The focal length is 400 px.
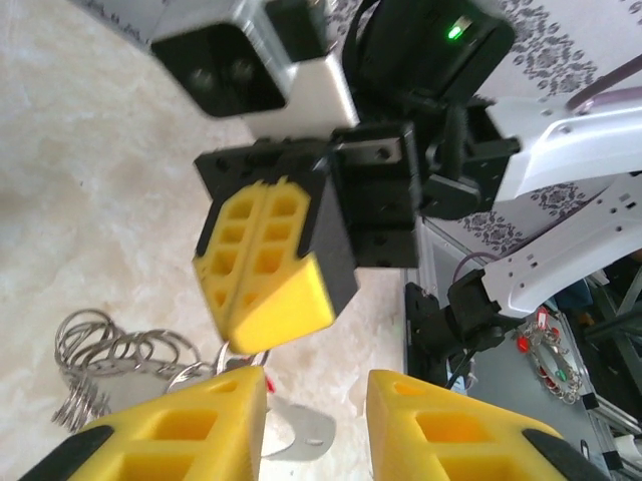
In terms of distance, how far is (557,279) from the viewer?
0.421 meters

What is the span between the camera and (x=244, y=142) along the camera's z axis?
1.950ft

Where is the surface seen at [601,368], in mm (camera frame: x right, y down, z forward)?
(2373, 1030, 3223)

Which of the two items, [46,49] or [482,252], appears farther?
[482,252]

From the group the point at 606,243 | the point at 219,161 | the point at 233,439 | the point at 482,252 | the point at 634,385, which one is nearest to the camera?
the point at 233,439

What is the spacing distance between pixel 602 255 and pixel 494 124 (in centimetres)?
21.7

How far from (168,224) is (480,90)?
1.730 ft

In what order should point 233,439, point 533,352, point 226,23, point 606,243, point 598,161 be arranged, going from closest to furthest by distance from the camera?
point 233,439 → point 226,23 → point 598,161 → point 606,243 → point 533,352

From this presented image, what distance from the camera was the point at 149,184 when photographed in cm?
44.6

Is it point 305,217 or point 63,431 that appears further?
point 63,431

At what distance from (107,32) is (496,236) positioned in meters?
0.784

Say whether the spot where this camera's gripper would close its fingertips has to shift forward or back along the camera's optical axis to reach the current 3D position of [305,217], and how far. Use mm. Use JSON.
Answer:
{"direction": "forward", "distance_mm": 48}

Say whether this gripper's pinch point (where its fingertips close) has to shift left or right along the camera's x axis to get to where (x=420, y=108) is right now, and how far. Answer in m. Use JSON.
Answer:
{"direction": "right", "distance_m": 0.059}

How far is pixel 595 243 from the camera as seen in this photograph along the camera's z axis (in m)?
0.386

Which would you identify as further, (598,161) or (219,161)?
(598,161)

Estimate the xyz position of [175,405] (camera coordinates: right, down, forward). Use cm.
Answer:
(-2.6, 3.0, 7.3)

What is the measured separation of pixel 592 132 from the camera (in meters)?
0.258

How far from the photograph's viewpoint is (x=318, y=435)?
0.397 m

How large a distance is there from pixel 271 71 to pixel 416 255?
3.99 inches

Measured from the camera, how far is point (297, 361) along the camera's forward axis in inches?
17.02

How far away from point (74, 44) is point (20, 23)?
0.179ft

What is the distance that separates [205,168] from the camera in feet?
0.625

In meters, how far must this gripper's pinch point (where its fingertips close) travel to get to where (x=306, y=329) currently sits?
0.050

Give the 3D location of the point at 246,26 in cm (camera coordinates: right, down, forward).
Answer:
(-2.2, -7.0, 12.7)

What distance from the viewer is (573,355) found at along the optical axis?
0.903m

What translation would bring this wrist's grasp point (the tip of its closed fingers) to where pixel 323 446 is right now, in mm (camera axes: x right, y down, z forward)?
(8, 168, 297)

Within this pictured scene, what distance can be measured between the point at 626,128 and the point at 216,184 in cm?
26.6
